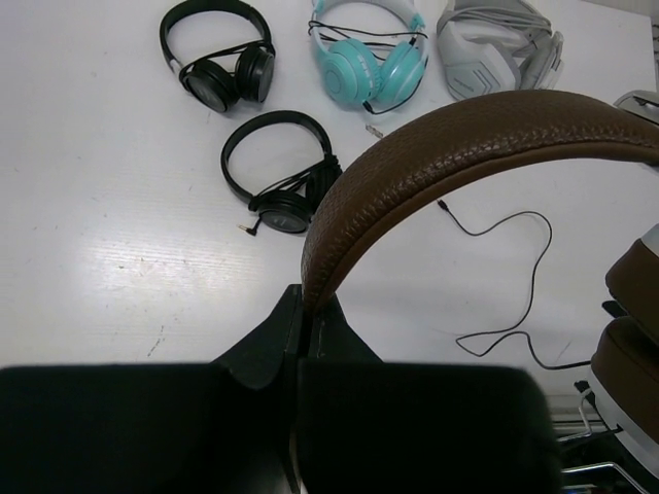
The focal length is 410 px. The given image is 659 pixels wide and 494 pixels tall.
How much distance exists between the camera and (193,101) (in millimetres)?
547

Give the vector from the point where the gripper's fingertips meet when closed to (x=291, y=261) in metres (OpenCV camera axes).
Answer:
(-0.045, -0.001, 0.401)

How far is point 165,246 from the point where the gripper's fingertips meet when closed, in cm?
42.0

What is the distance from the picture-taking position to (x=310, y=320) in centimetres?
10.9

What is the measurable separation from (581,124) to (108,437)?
3.92 inches

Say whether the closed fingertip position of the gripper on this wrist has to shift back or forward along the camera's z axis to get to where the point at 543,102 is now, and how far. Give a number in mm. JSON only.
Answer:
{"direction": "back", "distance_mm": 58}

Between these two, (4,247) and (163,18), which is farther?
(163,18)

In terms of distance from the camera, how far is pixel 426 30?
0.645m

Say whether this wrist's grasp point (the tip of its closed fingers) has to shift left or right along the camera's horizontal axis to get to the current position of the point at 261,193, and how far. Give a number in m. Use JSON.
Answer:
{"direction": "left", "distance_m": 0.078}

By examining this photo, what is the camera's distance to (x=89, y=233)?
0.498 m

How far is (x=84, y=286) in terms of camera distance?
48.9 cm

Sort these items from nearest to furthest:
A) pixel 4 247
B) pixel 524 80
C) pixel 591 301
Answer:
pixel 4 247
pixel 524 80
pixel 591 301

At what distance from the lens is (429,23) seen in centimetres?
64.9

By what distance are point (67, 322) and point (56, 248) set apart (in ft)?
0.299

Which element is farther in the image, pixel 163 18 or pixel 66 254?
pixel 163 18

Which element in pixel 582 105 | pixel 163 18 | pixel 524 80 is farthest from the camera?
pixel 524 80

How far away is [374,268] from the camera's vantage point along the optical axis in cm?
57.5

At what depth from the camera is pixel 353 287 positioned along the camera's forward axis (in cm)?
56.5

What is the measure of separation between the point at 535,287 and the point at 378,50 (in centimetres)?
43.8

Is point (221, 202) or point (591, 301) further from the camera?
point (591, 301)

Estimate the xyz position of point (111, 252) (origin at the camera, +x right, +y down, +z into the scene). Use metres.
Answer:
(-0.271, 0.002, 0.501)

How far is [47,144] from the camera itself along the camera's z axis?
1.640 feet

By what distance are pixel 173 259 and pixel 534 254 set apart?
539 mm

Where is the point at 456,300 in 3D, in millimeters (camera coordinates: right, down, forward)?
(188, 73, 598)

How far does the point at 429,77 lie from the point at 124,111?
1.480ft

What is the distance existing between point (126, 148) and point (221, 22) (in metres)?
0.228

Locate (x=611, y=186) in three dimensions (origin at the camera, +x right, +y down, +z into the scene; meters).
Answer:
(0.486, -0.110, 0.690)
